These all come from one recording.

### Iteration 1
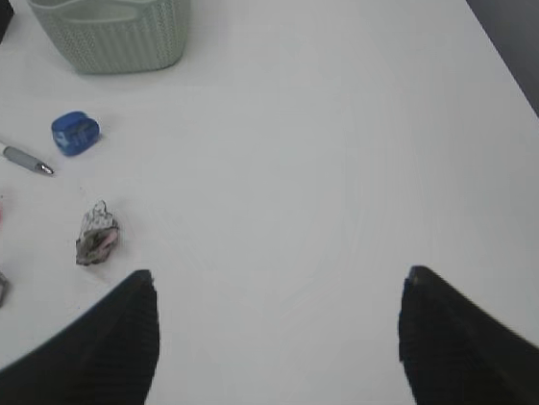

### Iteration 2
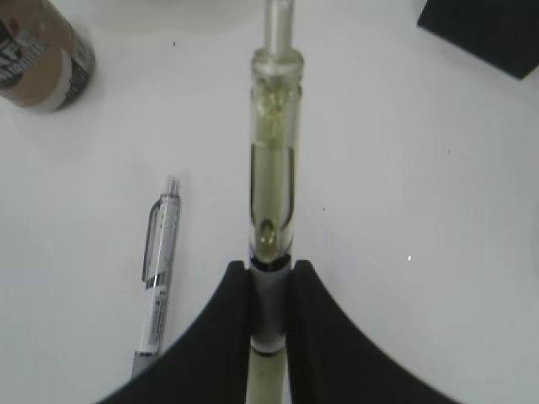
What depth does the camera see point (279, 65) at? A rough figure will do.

8 centimetres

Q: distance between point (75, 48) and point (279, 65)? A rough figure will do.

20 centimetres

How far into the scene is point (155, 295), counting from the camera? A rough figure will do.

22 centimetres

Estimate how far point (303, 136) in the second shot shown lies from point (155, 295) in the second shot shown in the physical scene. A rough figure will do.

12 centimetres

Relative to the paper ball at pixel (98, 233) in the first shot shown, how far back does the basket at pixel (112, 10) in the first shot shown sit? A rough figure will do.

8 centimetres

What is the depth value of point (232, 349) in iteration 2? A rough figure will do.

8 centimetres

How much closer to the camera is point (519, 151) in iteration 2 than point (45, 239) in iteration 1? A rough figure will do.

16 centimetres

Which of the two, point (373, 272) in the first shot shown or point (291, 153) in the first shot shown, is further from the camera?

point (291, 153) in the first shot shown

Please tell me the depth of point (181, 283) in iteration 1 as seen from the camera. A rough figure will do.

37 centimetres

